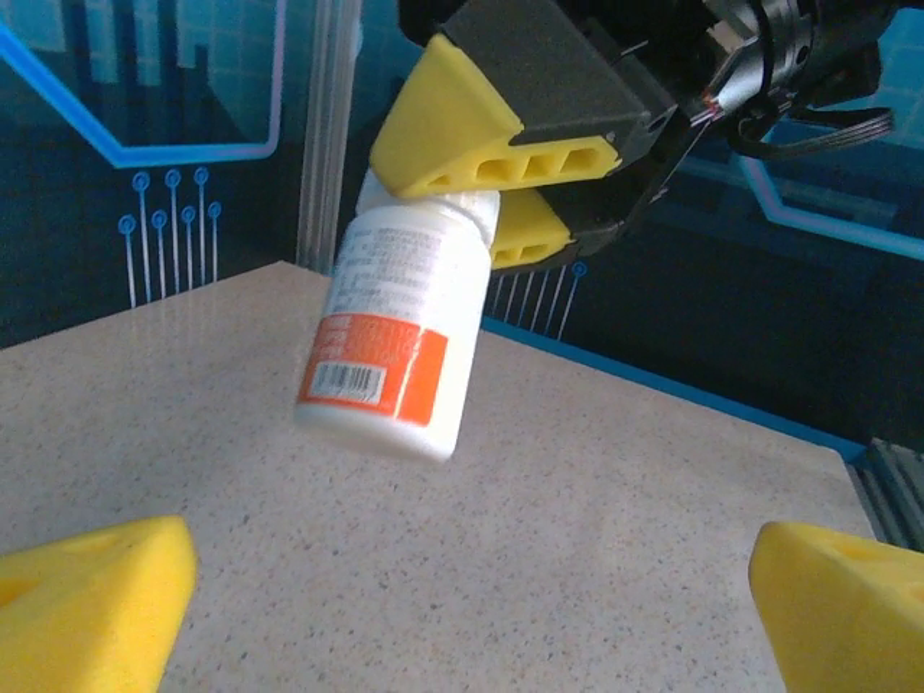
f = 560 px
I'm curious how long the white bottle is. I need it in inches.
2.7 in

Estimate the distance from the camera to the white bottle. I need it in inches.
5.3 in

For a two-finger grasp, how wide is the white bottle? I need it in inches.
1.6 in

